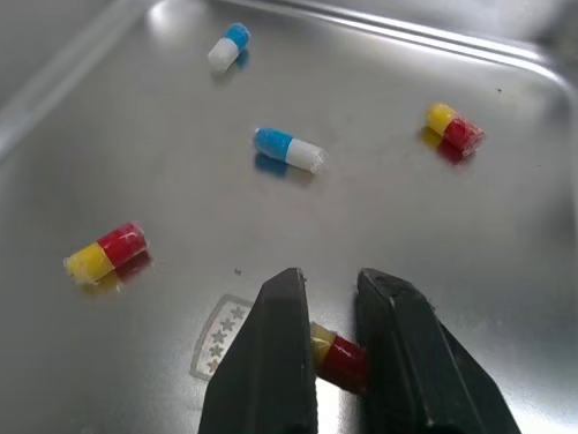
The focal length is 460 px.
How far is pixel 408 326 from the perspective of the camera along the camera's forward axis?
0.073 metres

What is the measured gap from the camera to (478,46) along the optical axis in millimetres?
160

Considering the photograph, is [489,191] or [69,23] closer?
[489,191]

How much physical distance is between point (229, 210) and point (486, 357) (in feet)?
0.226

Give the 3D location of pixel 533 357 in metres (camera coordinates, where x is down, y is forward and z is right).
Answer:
(0.030, 0.096, 0.053)

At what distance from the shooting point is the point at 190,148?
13.0 centimetres

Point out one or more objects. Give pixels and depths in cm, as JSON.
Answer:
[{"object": "red-yellow capsule", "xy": [339, 354], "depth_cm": 8.9}]

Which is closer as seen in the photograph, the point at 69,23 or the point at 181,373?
the point at 181,373

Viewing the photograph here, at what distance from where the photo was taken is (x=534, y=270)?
0.109 metres

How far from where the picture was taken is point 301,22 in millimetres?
170

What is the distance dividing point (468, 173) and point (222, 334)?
0.081 metres

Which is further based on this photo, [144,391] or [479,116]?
[479,116]

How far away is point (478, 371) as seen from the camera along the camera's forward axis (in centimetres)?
6.7

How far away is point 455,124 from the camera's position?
13.1cm

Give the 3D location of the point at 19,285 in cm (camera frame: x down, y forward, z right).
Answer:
(1.5, 10.2, -6.1)

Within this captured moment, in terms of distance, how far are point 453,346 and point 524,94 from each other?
0.113m

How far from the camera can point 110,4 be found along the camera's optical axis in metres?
0.165
